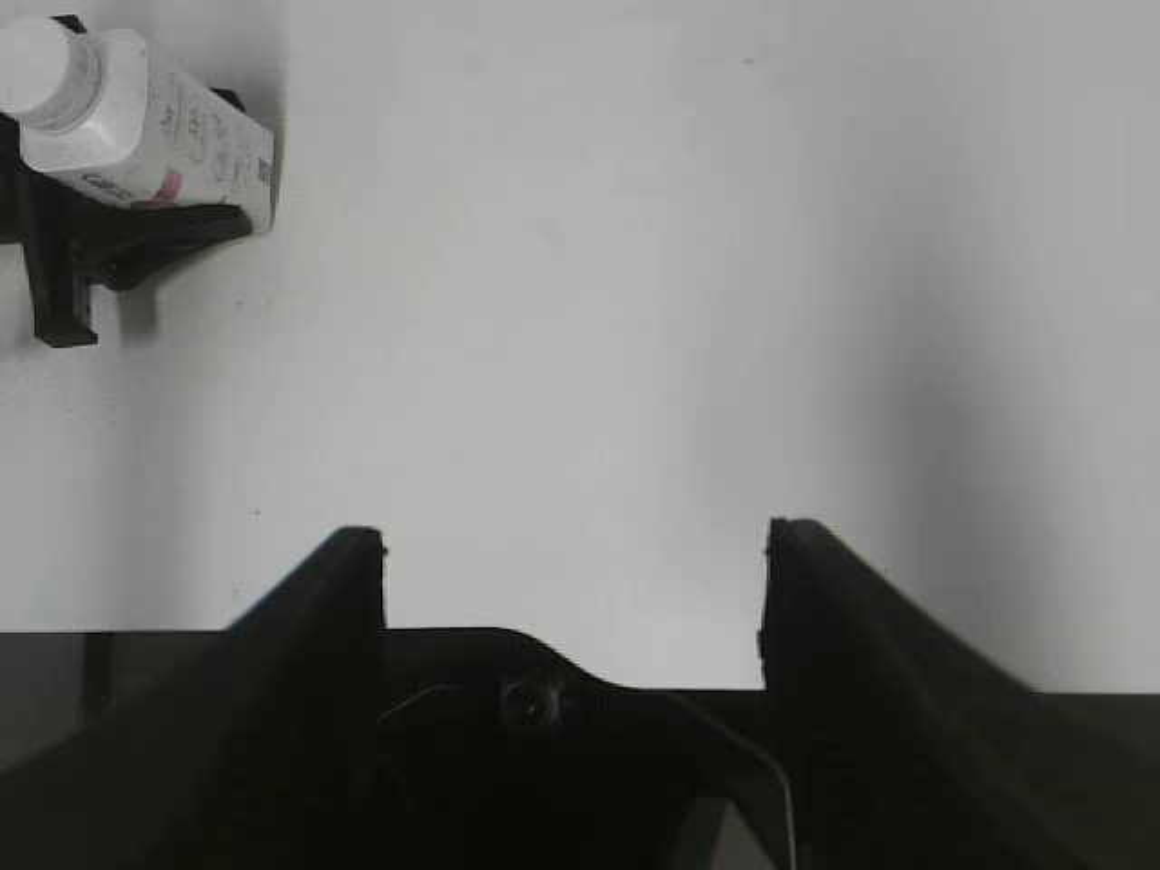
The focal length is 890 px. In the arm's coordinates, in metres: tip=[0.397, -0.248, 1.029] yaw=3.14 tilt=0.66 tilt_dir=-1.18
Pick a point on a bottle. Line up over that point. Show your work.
Bottle: pixel (156, 125)
Spot straight below the gripper: (744, 565)
Gap right in the image ≈ -0.219 m
Gap up in the image ≈ 0.179 m
Image right, in the arm's axes = (cos(yaw), sin(yaw)) = (cos(3.14), sin(3.14)) = (-1.000, 0.002)
Image up, in the arm's axes = (-sin(yaw), cos(yaw)) = (-0.002, -1.000)
Move = gap right × image right + gap up × image up = -0.219 × (-1.000, 0.002) + 0.179 × (-0.002, -1.000) = (0.219, -0.179) m
New position = tip + move = (0.397, -0.248) + (0.219, -0.179) = (0.616, -0.427) m
Distance to move = √(0.219² + (-0.179)²) = 0.283 m
Lined up before moving (within 0.02 m)? 0.283 ≥ 0.02, so no
